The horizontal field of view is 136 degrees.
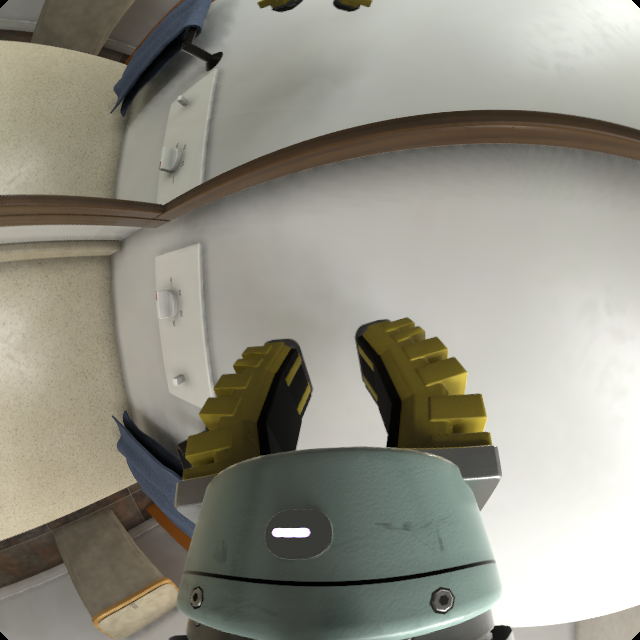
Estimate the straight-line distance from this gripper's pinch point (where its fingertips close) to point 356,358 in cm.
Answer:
9.4

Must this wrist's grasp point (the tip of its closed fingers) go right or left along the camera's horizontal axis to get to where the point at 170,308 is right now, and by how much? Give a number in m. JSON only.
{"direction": "left", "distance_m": 0.196}

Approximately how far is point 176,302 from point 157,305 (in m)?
0.03

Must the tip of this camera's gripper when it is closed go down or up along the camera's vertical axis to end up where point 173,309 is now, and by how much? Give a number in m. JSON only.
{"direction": "up", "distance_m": 0.036}

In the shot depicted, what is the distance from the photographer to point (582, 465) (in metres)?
0.12

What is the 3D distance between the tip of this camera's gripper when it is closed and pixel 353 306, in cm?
9.5

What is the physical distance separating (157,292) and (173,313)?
3.4 cm

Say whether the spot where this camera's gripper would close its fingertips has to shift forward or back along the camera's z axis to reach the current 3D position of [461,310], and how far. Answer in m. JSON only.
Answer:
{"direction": "forward", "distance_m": 0.047}

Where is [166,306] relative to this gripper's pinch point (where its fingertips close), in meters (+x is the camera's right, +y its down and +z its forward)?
(-0.203, -0.040, 0.191)

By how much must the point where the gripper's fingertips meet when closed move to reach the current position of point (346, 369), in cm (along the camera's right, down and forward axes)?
(1.6, 1.7, 9.7)

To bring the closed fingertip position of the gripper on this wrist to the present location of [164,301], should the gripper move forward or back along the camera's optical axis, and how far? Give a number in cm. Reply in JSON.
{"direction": "forward", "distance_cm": 18.8}

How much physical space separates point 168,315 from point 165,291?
31mm

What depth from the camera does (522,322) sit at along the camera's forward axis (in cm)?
14.3

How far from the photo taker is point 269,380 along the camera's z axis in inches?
3.76

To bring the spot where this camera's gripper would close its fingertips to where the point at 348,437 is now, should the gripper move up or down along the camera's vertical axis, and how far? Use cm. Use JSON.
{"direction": "down", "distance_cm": 8.0}

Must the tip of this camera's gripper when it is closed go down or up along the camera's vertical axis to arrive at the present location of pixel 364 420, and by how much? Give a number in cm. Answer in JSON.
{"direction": "down", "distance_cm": 6.0}

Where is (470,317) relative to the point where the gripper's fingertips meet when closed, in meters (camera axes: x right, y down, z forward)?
(0.095, -0.025, 0.045)

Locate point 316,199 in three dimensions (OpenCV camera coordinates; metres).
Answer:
(-0.003, -0.098, 0.205)

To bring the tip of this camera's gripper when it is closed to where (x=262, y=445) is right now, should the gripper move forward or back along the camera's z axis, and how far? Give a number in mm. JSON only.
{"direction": "back", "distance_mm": 46}

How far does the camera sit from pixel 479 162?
5.49 inches
